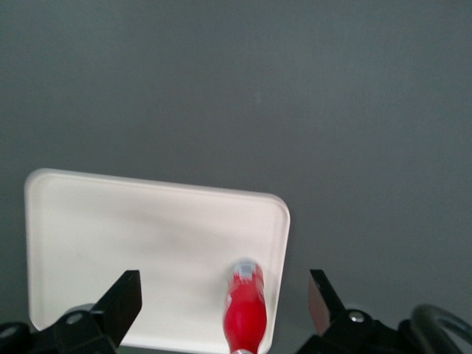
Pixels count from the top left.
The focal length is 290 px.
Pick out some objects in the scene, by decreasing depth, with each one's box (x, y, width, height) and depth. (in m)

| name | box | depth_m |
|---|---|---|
| white rectangular tray | [25, 170, 265, 184] | 0.417 |
| red bottle | [223, 260, 44, 94] | 0.320 |

